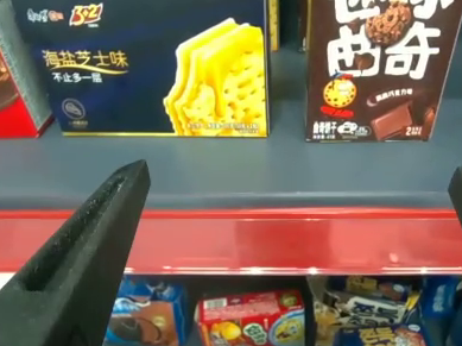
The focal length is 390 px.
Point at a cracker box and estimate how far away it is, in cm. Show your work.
Location: (147, 48)
Edges: (35, 58), (265, 58)
Size in the image = 265 - 35 = 230 px
Real size ≈ 15.6 cm
Distance from the camera = focal length * real size / size in the image = 390 * 15.6 / 230 = 26.5 cm
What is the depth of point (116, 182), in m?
0.112
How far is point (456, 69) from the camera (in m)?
0.383
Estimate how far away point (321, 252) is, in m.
0.232
